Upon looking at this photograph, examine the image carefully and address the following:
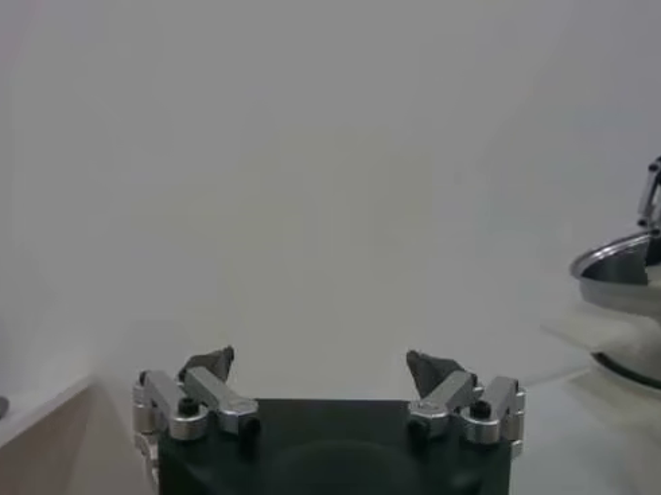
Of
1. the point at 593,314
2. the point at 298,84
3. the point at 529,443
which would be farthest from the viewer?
the point at 298,84

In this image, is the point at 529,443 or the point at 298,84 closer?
the point at 529,443

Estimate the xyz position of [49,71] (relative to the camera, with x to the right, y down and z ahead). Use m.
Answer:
(-0.421, -0.262, 0.633)

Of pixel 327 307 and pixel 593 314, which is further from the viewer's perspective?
pixel 327 307

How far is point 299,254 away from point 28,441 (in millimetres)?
534

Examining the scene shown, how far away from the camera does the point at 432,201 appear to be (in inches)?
26.26

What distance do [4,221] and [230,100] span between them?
396 millimetres

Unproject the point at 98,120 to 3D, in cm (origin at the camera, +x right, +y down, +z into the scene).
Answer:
(-34.7, -19.0, 64.1)

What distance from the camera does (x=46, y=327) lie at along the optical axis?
2.176 ft

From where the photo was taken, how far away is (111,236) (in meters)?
0.654

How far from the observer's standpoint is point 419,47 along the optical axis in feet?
2.145

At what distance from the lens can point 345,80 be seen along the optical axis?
2.137 ft

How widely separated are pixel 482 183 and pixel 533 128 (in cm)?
10.9

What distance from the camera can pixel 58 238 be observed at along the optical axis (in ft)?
2.140

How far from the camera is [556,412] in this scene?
594 millimetres

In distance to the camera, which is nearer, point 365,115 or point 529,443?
point 529,443

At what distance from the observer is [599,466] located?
0.474 metres

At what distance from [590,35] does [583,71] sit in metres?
0.053

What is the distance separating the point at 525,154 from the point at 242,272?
1.492 ft

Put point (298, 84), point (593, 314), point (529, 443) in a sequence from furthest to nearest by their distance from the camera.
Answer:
point (298, 84), point (529, 443), point (593, 314)

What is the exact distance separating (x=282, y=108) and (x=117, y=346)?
443mm

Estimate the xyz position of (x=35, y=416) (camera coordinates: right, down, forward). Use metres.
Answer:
(-0.372, 0.213, 0.531)

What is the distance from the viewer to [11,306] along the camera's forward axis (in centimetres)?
65.9
